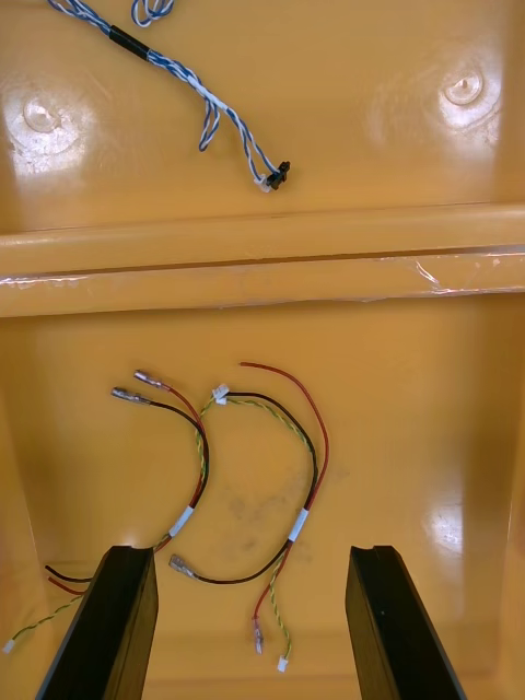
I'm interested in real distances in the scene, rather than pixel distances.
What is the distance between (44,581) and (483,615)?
11.39 inches

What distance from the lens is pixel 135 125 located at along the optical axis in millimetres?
211

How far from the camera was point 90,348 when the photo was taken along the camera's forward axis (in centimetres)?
23.9

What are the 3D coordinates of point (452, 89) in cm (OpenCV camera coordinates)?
(9.6, -12.6, 20.7)

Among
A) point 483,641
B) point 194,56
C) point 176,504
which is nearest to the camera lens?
point 194,56

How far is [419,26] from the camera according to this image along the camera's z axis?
200mm

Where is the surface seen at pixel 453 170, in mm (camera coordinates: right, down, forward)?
(101, -91, 216)

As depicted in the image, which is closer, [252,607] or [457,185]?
[457,185]

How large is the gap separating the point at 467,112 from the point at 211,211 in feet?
0.44

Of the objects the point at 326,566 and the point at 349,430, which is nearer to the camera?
the point at 349,430

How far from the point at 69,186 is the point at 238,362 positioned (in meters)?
0.13

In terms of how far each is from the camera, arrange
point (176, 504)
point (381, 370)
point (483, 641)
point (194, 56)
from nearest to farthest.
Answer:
point (194, 56) < point (381, 370) < point (176, 504) < point (483, 641)

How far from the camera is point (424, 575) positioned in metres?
0.28

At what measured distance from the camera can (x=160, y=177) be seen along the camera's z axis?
0.713ft

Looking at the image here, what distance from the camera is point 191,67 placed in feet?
0.67

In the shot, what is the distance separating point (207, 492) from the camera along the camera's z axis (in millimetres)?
261

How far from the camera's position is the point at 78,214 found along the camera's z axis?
22.2 cm

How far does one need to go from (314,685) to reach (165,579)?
0.13 m

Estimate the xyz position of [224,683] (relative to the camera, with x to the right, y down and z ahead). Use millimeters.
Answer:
(-20, 232, 297)

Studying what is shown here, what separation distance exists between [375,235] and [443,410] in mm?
132

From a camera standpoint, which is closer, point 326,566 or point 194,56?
point 194,56

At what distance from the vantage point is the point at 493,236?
0.531 ft

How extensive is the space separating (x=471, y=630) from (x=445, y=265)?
261mm
